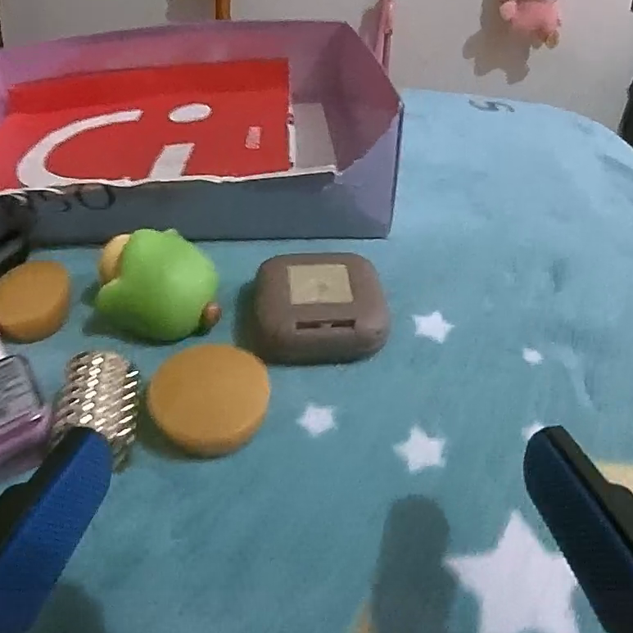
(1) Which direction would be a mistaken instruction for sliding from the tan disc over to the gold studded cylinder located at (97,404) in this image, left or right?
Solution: right
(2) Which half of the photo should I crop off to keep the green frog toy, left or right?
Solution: right
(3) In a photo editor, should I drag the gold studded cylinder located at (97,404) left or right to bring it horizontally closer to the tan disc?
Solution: right
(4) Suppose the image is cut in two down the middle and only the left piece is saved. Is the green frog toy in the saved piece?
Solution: yes
